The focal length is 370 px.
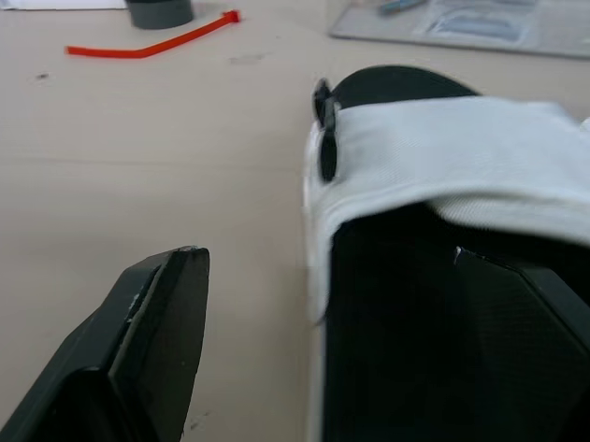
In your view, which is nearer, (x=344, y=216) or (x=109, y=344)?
(x=109, y=344)

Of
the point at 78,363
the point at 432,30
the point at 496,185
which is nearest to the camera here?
the point at 78,363

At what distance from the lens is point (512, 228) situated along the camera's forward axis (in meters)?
0.101

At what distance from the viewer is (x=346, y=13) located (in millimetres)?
329

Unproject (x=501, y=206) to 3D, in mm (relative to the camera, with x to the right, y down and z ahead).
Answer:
(60, -4, 105)

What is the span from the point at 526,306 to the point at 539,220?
0.144ft

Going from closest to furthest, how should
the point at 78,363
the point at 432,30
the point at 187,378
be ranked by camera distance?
the point at 78,363 → the point at 187,378 → the point at 432,30

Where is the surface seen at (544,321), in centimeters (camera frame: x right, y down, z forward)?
(4.5, 1.8, 6.5)

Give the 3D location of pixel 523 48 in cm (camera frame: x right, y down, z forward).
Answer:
(19.6, -14.9, 31.1)

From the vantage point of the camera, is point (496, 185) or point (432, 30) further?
point (432, 30)

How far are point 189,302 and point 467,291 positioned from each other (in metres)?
0.071

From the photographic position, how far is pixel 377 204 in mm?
110

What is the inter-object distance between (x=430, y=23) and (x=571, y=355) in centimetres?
34.0

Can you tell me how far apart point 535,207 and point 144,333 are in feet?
0.353

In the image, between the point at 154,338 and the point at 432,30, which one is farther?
the point at 432,30

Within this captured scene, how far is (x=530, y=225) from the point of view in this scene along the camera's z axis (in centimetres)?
10.1

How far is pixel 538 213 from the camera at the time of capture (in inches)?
4.10

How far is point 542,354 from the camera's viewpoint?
65 millimetres

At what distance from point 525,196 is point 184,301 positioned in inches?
3.89

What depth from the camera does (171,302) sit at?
0.228ft

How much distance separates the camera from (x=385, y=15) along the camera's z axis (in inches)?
12.94

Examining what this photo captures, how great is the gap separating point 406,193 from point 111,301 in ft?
0.269

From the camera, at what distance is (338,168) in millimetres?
128
